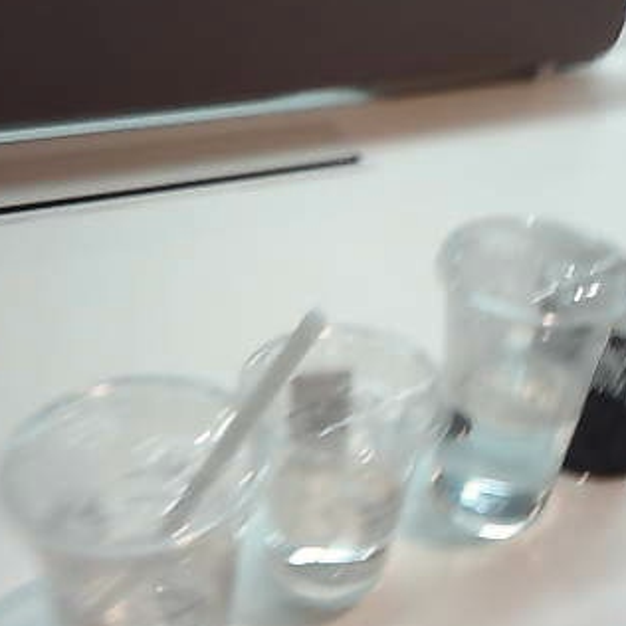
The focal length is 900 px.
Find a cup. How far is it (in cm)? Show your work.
Position in the image: (96, 466)
Opposite edges: (47, 583), (248, 505)
Size in the image = √((248 - 47)² + (583 - 505)²) = 216 px
Real size ≈ 7.3 cm
Distance from the camera = focal length × real size / size in the image = 900 × 7.3 / 216 = 30.4 cm
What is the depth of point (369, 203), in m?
0.785
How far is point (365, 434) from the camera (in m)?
0.381
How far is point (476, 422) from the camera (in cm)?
44.1
